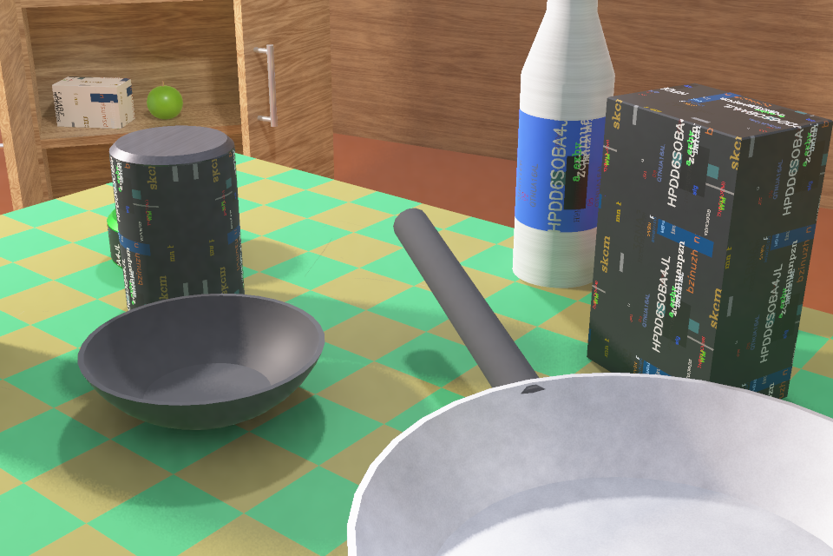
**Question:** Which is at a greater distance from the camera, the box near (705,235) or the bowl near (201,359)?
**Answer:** The bowl.

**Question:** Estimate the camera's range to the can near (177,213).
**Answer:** 61 centimeters.

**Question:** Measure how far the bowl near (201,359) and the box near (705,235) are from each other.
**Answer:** 28 centimeters.

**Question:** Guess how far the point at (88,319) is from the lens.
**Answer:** 65 centimeters.

